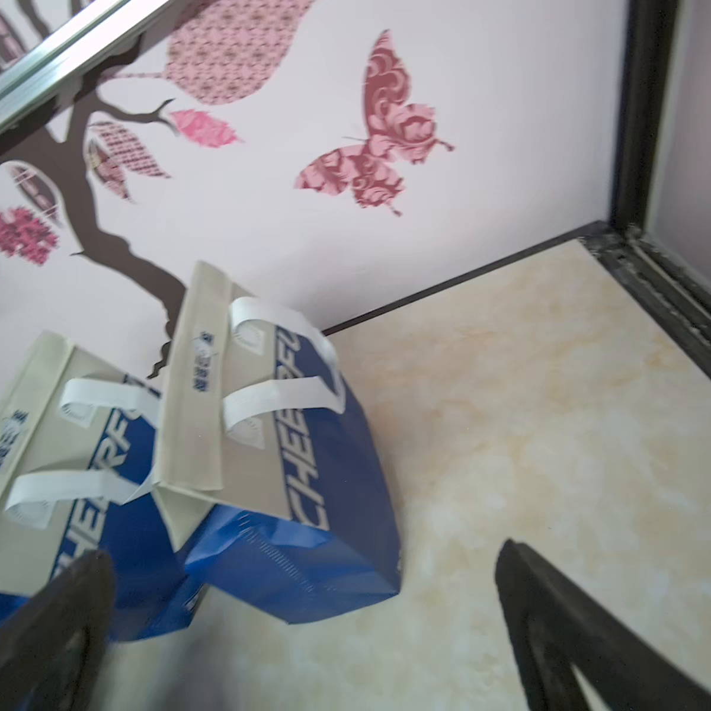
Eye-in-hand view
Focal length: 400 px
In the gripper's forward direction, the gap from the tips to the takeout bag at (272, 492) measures 4.7 inches.
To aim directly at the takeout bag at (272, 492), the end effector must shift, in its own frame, down.
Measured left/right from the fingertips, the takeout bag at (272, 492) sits 0.8 inches left.
